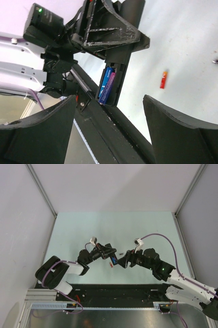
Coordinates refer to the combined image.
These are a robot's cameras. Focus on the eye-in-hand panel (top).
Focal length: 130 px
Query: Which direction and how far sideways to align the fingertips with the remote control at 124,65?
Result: 2 cm right
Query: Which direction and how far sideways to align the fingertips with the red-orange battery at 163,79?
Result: 13 cm right
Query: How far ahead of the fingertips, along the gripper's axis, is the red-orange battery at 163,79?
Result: 13 cm
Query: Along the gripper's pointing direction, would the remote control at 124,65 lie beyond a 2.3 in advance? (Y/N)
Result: N
